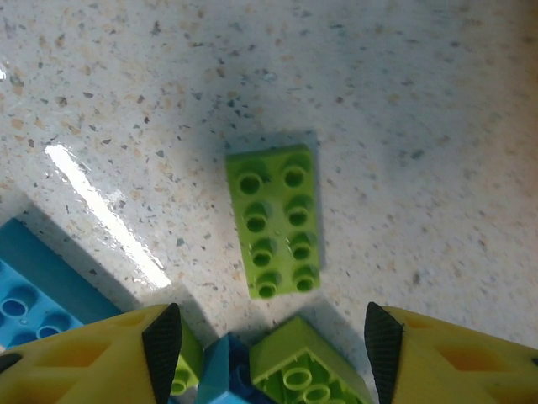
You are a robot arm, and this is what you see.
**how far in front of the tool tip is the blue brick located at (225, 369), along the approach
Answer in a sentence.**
Ignoring sideways offset, the blue brick located at (225, 369) is ahead of the fingertips along the approach axis by 2.7 cm.

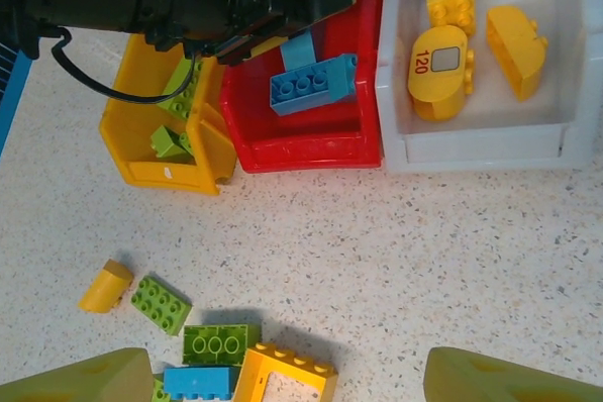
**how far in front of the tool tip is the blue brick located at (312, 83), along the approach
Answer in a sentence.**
Ignoring sideways offset, the blue brick located at (312, 83) is ahead of the fingertips along the approach axis by 29.7 cm.

